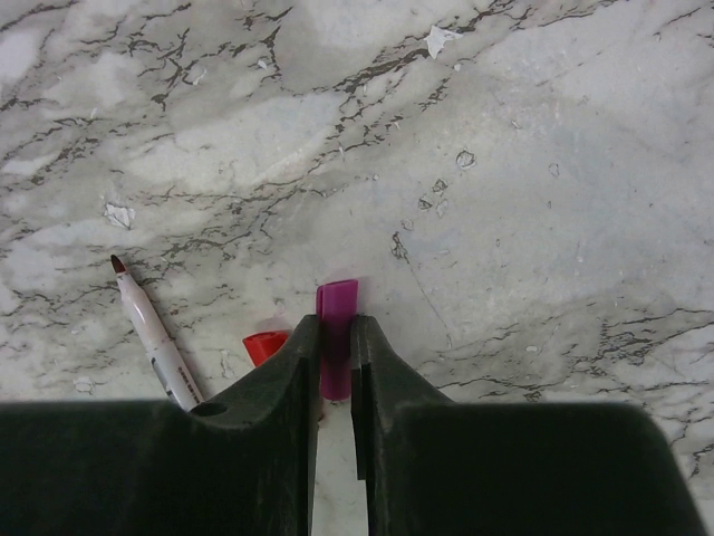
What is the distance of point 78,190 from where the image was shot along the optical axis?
154 millimetres

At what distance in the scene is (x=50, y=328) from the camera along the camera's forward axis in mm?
165

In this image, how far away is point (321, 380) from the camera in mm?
151

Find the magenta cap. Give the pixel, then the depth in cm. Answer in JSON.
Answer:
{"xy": [336, 304], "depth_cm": 14.9}

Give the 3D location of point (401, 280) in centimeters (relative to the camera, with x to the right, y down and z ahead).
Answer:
(1.4, 0.4, 15.1)

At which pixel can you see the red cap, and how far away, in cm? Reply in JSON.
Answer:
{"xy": [264, 345], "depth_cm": 15.0}

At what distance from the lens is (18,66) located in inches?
5.79

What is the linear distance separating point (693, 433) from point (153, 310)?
0.20m

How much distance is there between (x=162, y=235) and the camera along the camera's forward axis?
15.4 centimetres

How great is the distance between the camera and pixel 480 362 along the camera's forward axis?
0.15 meters

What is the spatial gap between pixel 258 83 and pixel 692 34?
0.438 ft

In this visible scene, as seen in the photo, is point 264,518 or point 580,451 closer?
point 580,451

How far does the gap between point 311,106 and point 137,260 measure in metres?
0.08

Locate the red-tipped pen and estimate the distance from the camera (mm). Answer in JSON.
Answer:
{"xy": [151, 335], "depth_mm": 154}

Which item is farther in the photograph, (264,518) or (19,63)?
(19,63)

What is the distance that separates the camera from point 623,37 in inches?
5.18

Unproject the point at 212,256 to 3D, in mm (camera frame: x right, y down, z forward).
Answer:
(-52, -5, 154)

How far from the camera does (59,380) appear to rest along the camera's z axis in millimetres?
169

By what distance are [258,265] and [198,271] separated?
0.02 m

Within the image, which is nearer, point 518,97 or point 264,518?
point 264,518
